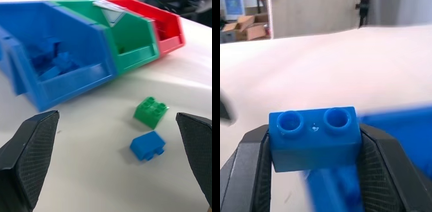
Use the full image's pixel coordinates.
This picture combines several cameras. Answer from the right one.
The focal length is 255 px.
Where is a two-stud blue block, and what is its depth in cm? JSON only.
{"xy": [316, 139], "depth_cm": 8.8}
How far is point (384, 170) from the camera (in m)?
0.067
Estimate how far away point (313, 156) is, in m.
0.091
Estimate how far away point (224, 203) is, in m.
0.060
